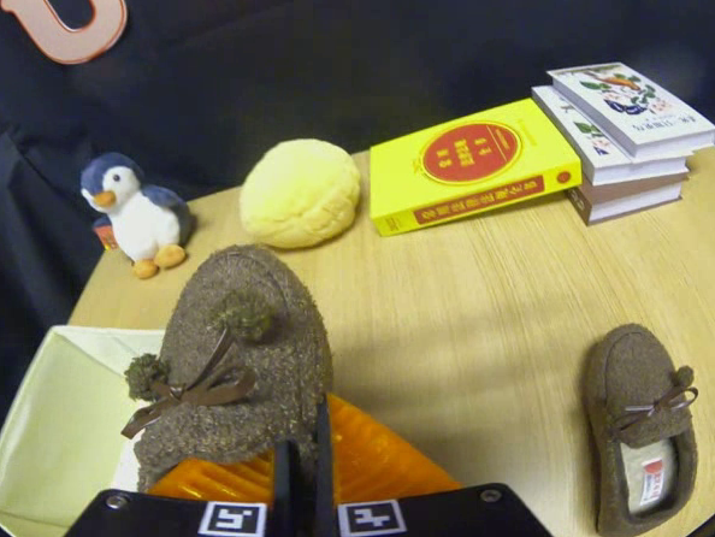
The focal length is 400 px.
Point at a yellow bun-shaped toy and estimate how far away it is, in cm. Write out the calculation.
Location: (301, 192)
Endpoints: (238, 194), (361, 194)
Size in pixels = 361 - 238 = 123 px
Real size ≈ 16.0 cm
Distance = focal length × real size / size in pixels = 400 × 16.0 / 123 = 52.0 cm
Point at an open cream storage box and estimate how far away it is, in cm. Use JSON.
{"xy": [58, 425], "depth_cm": 29.6}
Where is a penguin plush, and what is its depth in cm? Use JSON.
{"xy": [137, 214], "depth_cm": 58.9}
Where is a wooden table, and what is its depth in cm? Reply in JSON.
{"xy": [486, 307], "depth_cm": 37.5}
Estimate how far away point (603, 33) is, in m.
0.43
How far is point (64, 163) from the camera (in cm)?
88.1
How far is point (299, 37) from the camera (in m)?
0.57
